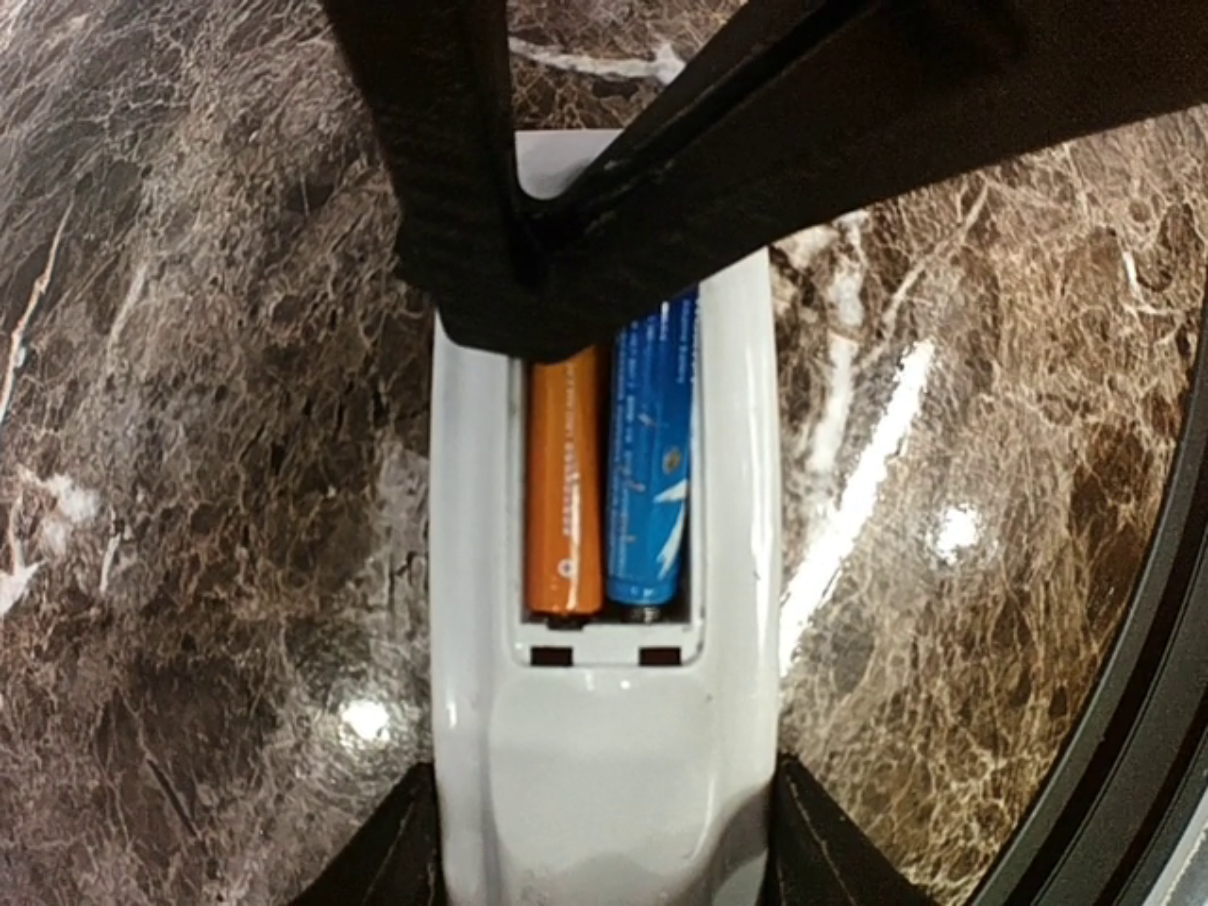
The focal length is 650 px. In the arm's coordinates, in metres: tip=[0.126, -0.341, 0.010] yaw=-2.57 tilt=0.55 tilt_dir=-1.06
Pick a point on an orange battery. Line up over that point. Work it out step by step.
Orange battery: at (563, 580)
Spot straight below the gripper: (603, 798)
Offset right in the picture ≈ -0.005 m
Offset up in the picture ≈ 0.037 m
Picture right, in the arm's axes = (cos(yaw), sin(yaw)) = (cos(-2.57), sin(-2.57)) = (-0.841, -0.541)
Picture up, in the arm's axes = (-sin(yaw), cos(yaw)) = (0.541, -0.841)
Move = offset right × picture right + offset up × picture up = -0.005 × (-0.841, -0.541) + 0.037 × (0.541, -0.841) = (0.024, -0.028) m
Target = tip + move = (0.126, -0.341) + (0.024, -0.028) = (0.150, -0.369) m
Length of the move = √(0.024² + (-0.028)²) = 0.037 m
Lined up to begin with (within 0.02 m)? 0.037 ≥ 0.02, so no
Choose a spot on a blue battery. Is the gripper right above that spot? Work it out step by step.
Blue battery: at (655, 348)
Spot straight below the gripper: (603, 798)
Offset right in the picture ≈ 0.008 m
Offset up in the picture ≈ 0.065 m
Picture right, in the arm's axes = (cos(yaw), sin(yaw)) = (cos(-2.57), sin(-2.57)) = (-0.841, -0.541)
Picture up, in the arm's axes = (-sin(yaw), cos(yaw)) = (0.541, -0.841)
Move = offset right × picture right + offset up × picture up = 0.008 × (-0.841, -0.541) + 0.065 × (0.541, -0.841) = (0.028, -0.059) m
Target = tip + move = (0.126, -0.341) + (0.028, -0.059) = (0.154, -0.400) m
Length of the move = √(0.028² + (-0.059)²) = 0.065 m
Lined up (within 0.02 m)? 0.065 ≥ 0.02, so no
